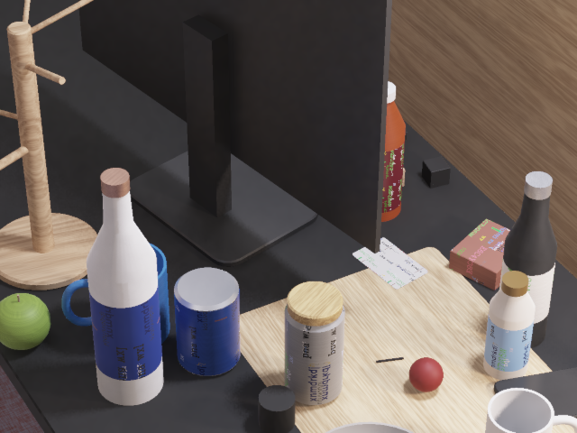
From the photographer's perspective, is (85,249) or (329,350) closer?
(329,350)

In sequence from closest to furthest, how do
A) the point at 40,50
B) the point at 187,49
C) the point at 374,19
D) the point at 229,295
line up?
the point at 374,19
the point at 229,295
the point at 187,49
the point at 40,50

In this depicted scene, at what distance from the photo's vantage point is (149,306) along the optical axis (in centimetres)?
186.1

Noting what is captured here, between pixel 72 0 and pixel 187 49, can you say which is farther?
pixel 72 0

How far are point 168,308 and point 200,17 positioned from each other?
35.3cm

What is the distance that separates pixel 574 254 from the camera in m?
2.352

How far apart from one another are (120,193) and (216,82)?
0.327 metres

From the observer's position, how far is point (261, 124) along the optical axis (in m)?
2.060

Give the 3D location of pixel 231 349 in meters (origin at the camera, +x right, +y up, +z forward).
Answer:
(-0.066, -0.153, 1.959)

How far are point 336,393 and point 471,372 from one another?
0.165 metres

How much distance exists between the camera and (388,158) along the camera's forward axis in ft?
6.994

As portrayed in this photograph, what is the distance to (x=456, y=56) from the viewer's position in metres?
2.457

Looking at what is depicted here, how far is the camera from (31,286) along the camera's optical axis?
6.835 ft

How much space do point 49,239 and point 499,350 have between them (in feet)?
1.897

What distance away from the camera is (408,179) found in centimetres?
226.4

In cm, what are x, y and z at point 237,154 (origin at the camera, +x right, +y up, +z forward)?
(-6.4, 7.7, 213.3)

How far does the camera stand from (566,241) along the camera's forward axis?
2.359 metres
